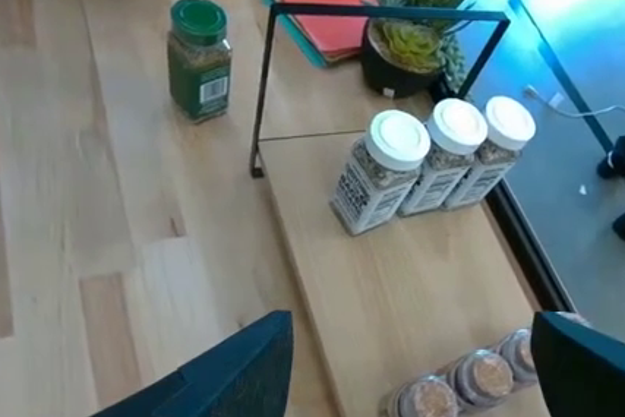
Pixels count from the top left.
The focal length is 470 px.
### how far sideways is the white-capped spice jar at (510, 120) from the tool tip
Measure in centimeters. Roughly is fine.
Roughly 10 centimeters right.

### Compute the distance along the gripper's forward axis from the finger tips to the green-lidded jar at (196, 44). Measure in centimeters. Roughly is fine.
Estimated 33 centimeters.

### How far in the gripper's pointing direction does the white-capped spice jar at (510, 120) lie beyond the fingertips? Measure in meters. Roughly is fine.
Around 0.29 meters to go.

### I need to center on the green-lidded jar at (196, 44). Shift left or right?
The answer is left.

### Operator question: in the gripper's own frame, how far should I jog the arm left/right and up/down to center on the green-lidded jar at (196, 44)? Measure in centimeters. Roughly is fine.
It's 15 centimeters left and 8 centimeters up.

